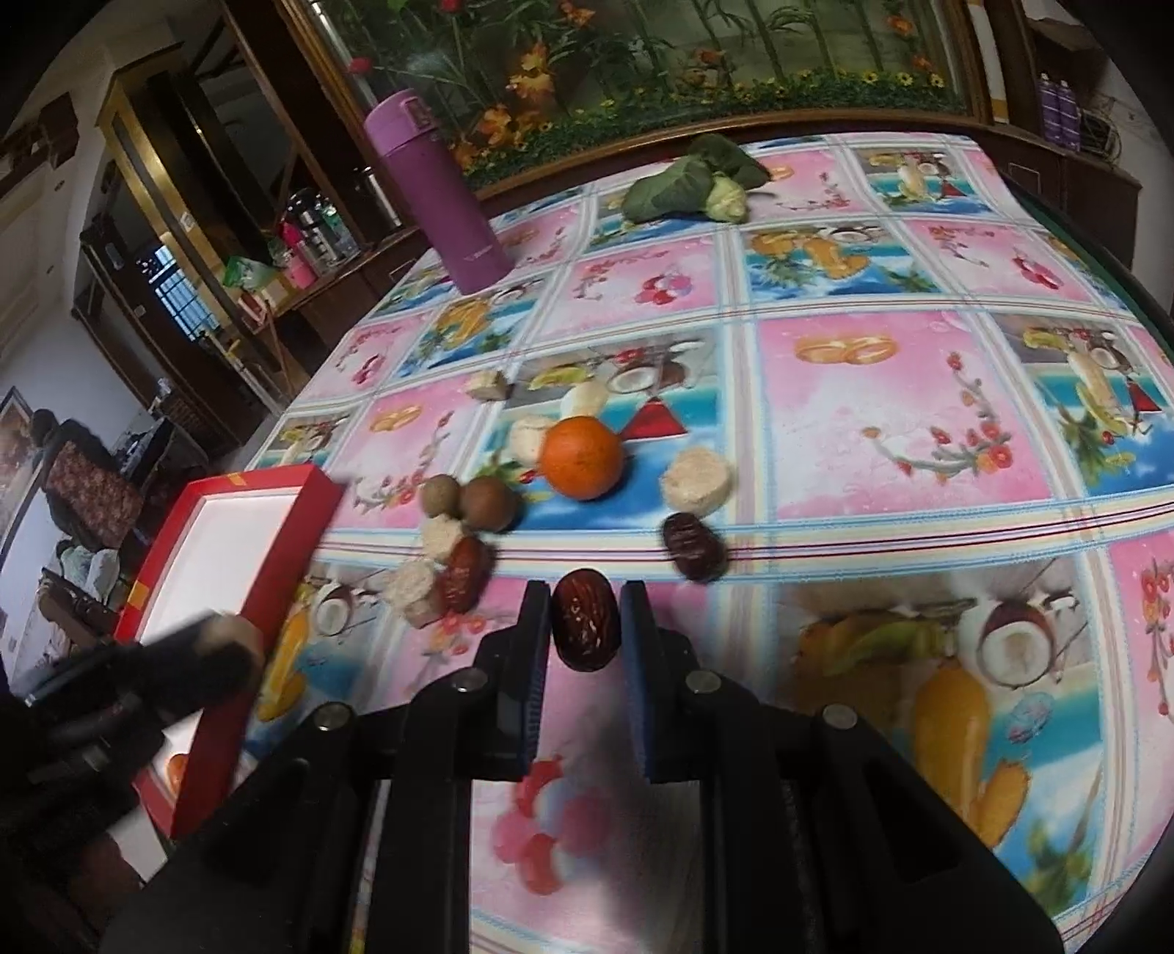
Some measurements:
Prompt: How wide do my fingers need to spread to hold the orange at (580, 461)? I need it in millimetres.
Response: About 32 millimetres, judging by the image.

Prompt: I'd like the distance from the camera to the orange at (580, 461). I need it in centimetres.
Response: About 17.0 centimetres.

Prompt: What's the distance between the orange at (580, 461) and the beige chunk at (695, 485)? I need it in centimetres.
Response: About 4.3 centimetres.

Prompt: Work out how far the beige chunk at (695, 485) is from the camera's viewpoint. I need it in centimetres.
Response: It's about 15.7 centimetres away.

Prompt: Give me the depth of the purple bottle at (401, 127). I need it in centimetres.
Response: That's 28.2 centimetres.

